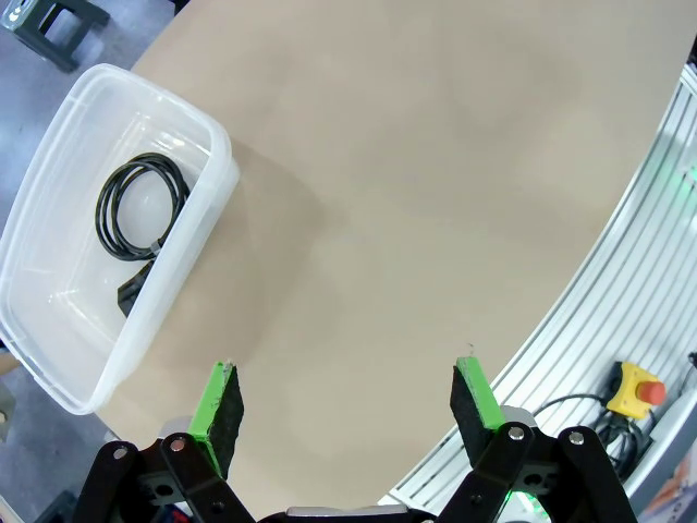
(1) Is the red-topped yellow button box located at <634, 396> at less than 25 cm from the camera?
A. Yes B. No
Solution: B
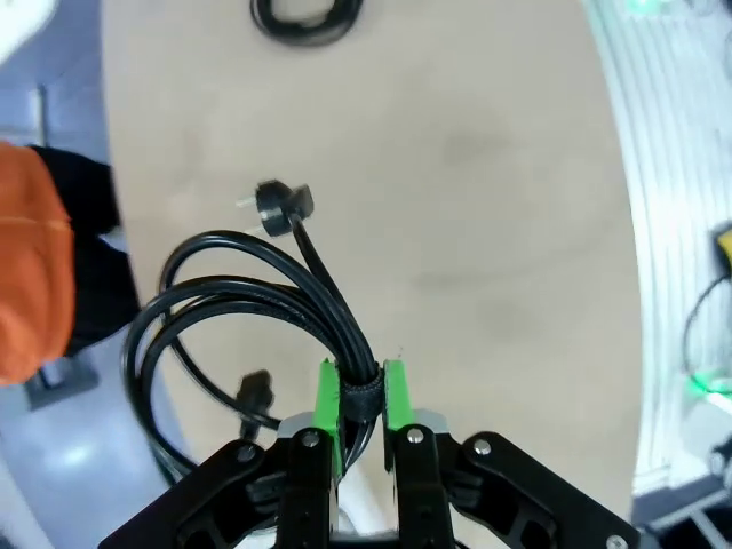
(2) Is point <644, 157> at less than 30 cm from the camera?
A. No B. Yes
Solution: A
